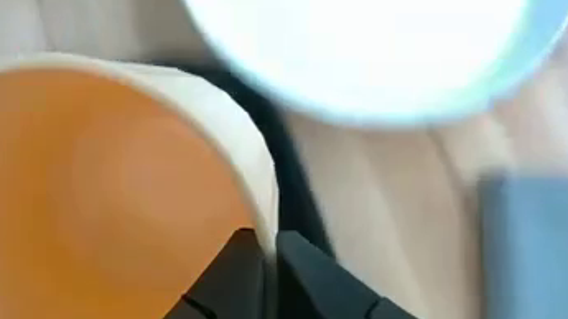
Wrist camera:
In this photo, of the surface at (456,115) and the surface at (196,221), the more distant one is the surface at (456,115).
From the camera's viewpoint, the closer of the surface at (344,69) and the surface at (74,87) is the surface at (74,87).
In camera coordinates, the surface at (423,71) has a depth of 35.4 centimetres.
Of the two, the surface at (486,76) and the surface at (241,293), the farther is the surface at (486,76).
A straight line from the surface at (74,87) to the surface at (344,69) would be 25.1 centimetres long.
